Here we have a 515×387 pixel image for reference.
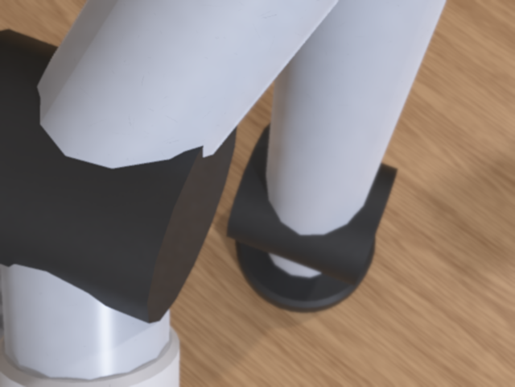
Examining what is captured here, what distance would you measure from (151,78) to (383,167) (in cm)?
31.1

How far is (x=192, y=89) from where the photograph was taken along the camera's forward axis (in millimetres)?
247

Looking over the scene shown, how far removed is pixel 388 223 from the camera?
2.208ft

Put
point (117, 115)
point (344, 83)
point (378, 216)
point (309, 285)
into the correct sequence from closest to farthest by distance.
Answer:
point (117, 115)
point (344, 83)
point (378, 216)
point (309, 285)

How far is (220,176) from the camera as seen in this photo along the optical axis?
32.3 centimetres

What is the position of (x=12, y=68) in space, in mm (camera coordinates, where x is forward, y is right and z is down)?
(280, -86, -44)

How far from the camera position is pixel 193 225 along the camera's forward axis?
305 mm

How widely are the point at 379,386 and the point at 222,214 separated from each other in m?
0.189

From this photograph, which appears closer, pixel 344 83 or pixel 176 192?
pixel 176 192

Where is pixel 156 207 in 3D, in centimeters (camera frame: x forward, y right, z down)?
(26.1, -3.3, 0.5)

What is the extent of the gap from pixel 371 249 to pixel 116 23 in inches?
16.56

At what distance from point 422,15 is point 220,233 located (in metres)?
0.398

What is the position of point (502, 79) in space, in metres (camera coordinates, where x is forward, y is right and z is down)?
(0.713, 0.218, -0.101)

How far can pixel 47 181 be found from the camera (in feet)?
0.874

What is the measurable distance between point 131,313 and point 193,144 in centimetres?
6.8

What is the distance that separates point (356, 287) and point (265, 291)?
0.074m

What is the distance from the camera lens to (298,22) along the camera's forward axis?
0.240m

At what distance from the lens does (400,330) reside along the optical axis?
0.646 m

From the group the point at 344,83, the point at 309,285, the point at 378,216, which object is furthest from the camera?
the point at 309,285

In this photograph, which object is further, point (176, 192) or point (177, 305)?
point (177, 305)

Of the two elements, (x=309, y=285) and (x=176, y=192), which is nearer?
(x=176, y=192)

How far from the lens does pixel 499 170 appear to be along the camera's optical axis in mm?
687

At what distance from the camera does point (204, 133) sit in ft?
0.866
